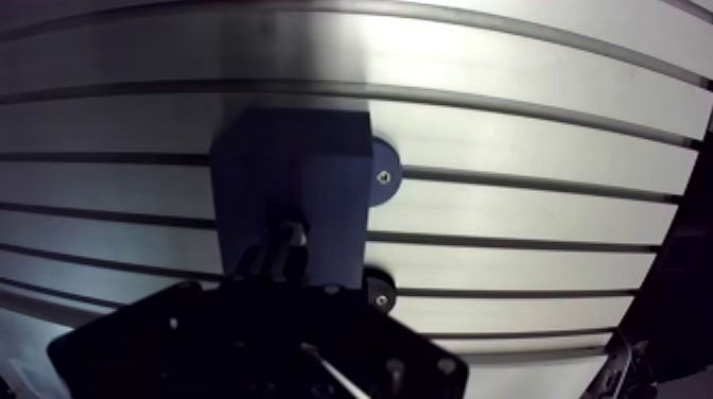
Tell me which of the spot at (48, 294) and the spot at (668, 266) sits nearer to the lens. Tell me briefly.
the spot at (48, 294)
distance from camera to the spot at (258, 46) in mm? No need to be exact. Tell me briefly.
Somewhere near 214 millimetres.
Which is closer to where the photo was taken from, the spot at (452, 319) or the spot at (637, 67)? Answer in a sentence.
The spot at (637, 67) is closer to the camera.
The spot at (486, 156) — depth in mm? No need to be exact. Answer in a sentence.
I'd say 246 millimetres.
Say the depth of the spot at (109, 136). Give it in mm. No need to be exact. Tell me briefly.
Somewhere near 242 millimetres.
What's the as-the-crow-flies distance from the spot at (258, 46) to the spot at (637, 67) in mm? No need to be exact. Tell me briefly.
Approximately 242 millimetres.
